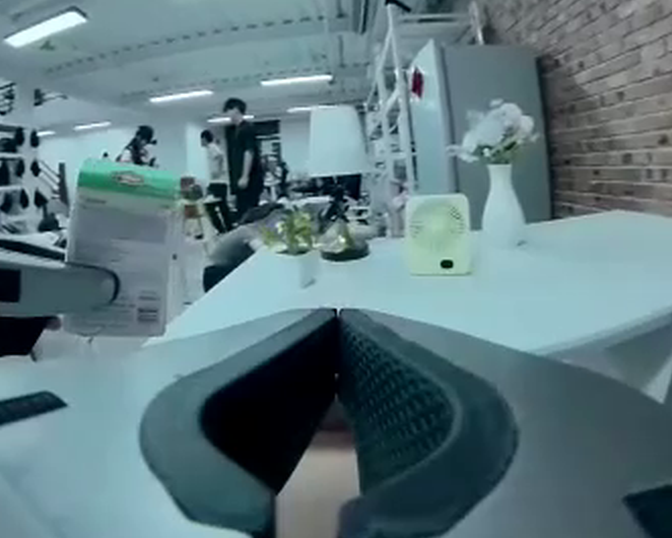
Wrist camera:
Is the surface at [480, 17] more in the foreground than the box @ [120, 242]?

Nope.

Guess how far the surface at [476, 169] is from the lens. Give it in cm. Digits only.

125.4

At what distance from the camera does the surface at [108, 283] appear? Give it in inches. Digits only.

7.0

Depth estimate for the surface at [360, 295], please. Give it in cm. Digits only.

57.0

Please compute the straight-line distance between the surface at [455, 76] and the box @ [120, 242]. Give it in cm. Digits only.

141.8

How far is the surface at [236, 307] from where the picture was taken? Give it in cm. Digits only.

54.6

